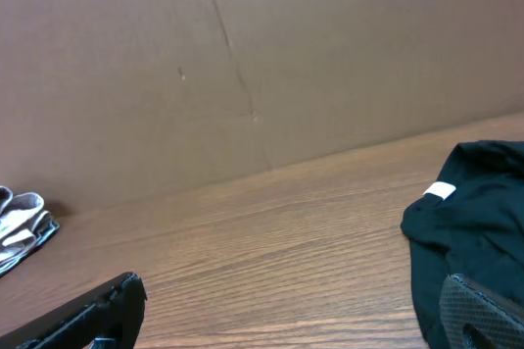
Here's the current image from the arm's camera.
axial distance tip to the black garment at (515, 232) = 6.7 in
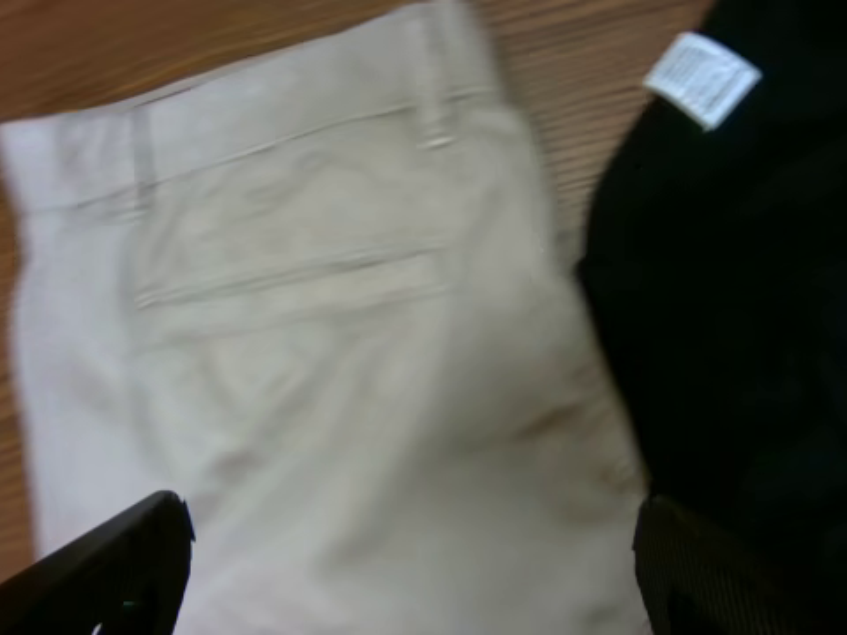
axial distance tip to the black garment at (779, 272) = 5.0 in
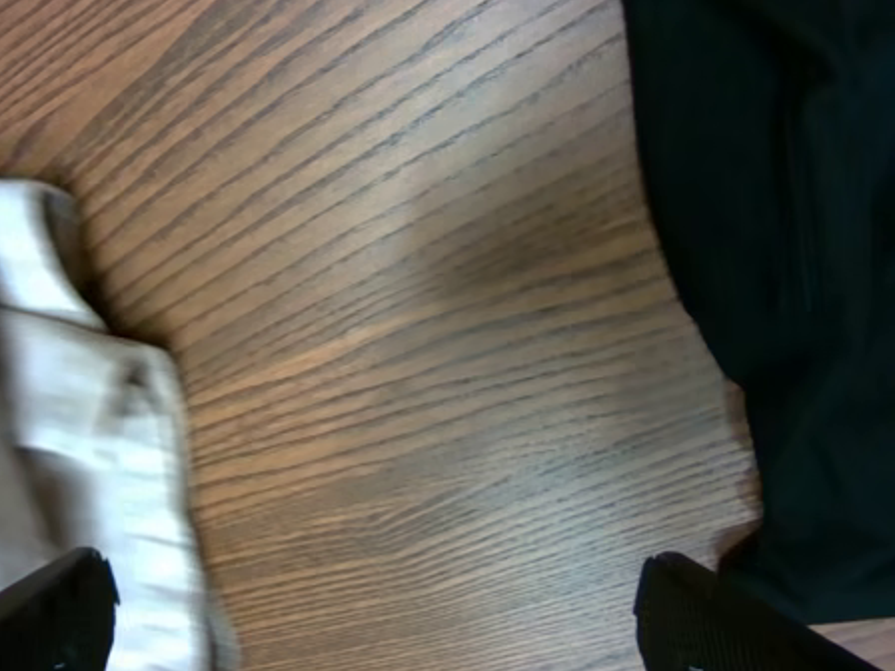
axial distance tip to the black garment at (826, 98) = 3.7 in
